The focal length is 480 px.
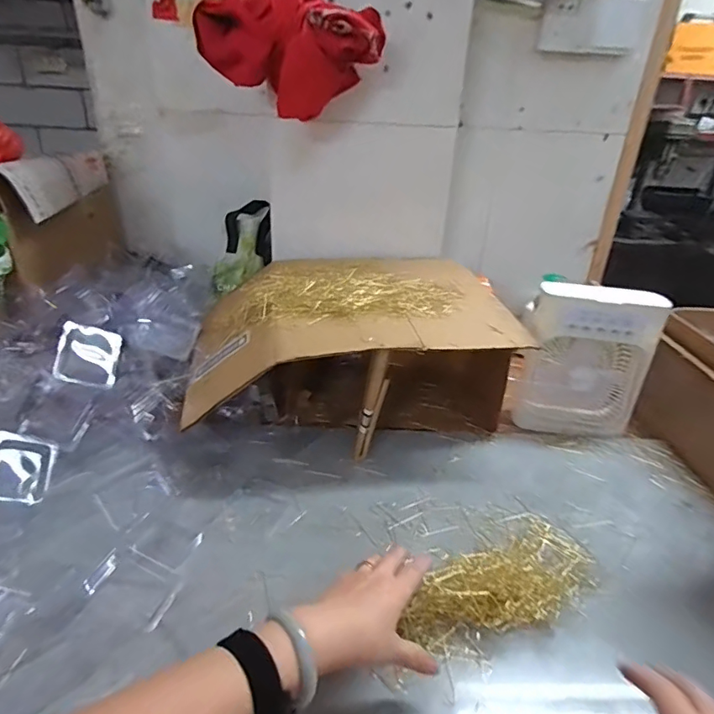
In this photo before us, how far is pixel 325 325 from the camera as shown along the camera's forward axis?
2.289ft

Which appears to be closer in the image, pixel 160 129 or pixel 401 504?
pixel 401 504

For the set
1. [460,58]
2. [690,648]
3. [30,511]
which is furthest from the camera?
[460,58]

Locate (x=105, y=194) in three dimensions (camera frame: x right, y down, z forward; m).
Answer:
(-0.534, -0.345, 1.016)

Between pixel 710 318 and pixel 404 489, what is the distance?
70.3 cm

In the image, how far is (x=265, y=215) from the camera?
98.0 cm

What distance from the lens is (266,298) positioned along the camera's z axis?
29.71 inches

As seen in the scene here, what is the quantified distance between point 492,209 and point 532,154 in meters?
0.135

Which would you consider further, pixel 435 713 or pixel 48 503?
pixel 48 503

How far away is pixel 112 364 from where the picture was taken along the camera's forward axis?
0.687 metres

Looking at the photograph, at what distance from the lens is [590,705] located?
44.8 cm

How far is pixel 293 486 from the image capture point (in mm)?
678

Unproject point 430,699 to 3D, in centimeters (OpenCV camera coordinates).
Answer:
(6.8, 31.6, 44.1)

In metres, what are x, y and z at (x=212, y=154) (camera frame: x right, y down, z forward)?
(-0.307, -0.430, 1.015)

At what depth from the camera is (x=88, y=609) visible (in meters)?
0.508

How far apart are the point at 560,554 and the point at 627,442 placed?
0.323 m

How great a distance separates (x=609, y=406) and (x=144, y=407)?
78.9 cm

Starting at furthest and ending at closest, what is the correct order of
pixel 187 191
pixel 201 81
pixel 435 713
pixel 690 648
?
pixel 187 191, pixel 201 81, pixel 690 648, pixel 435 713

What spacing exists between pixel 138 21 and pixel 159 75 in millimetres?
90

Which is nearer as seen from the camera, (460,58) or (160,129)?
(460,58)

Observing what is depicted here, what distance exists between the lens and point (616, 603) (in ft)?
1.811

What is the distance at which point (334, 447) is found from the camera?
0.765 m

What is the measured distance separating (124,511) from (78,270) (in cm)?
45.7
